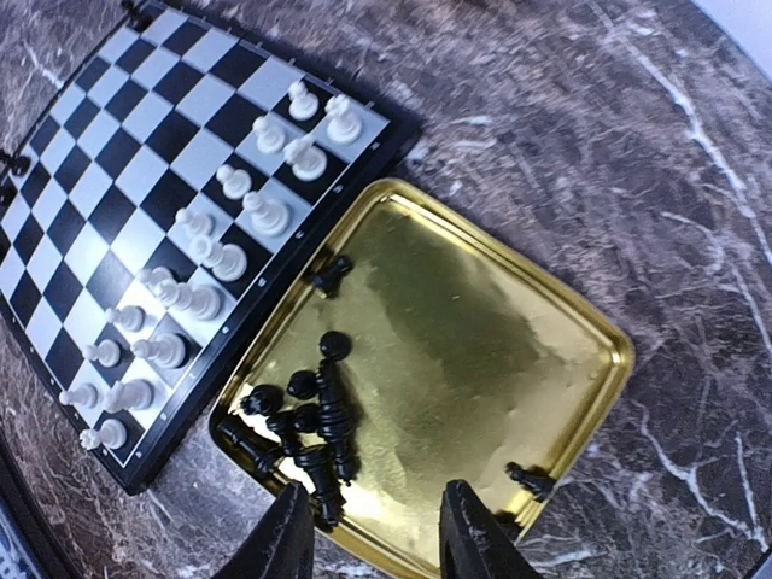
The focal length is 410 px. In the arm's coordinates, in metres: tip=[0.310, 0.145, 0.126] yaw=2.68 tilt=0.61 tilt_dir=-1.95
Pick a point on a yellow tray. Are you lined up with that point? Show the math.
Yellow tray: at (480, 367)
Where the gripper would land if it went straight down: (391, 425)
Error right in the image: about 0.047 m
Error up in the image: about 0.030 m
Image right, in the arm's axes = (cos(yaw), sin(yaw)) = (cos(2.68), sin(2.68)) = (-0.895, 0.445)
Image up, in the arm's axes = (-sin(yaw), cos(yaw)) = (-0.445, -0.895)
Move = error right * image right + error up * image up = 0.047 * (-0.895, 0.445) + 0.030 * (-0.445, -0.895) = (-0.055, -0.006) m
New position = tip + move = (0.310, 0.145) + (-0.055, -0.006) = (0.255, 0.139) m
Length of the move = sqrt((-0.055)^2 + (-0.006)^2) = 0.055 m
Lined up (within 0.02 m)? 0.055 >= 0.02, so no
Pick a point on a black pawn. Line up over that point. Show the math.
Black pawn: at (263, 401)
Where the gripper would land if it went straight down: (391, 425)
Error right in the image: about -0.067 m
Error up in the image: about 0.013 m
Image right, in the arm's axes = (cos(yaw), sin(yaw)) = (cos(2.68), sin(2.68)) = (-0.895, 0.445)
Image up, in the arm's axes = (-sin(yaw), cos(yaw)) = (-0.445, -0.895)
Move = error right * image right + error up * image up = -0.067 * (-0.895, 0.445) + 0.013 * (-0.445, -0.895) = (0.054, -0.041) m
New position = tip + move = (0.310, 0.145) + (0.054, -0.041) = (0.364, 0.104) m
Length of the move = sqrt(0.054^2 + (-0.041)^2) = 0.068 m
Lined up before the move (within 0.02 m)? 0.068 >= 0.02, so no
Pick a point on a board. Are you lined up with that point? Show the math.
Board: at (127, 150)
Where the gripper would land if it went straight down: (391, 425)
Error right in the image: about -0.171 m
Error up in the image: about 0.167 m
Image right, in the arm's axes = (cos(yaw), sin(yaw)) = (cos(2.68), sin(2.68)) = (-0.895, 0.445)
Image up, in the arm's axes = (-sin(yaw), cos(yaw)) = (-0.445, -0.895)
Move = error right * image right + error up * image up = -0.171 * (-0.895, 0.445) + 0.167 * (-0.445, -0.895) = (0.079, -0.226) m
New position = tip + move = (0.310, 0.145) + (0.079, -0.226) = (0.389, -0.081) m
Length of the move = sqrt(0.079^2 + (-0.226)^2) = 0.239 m
Lined up (within 0.02 m)? 0.239 >= 0.02, so no
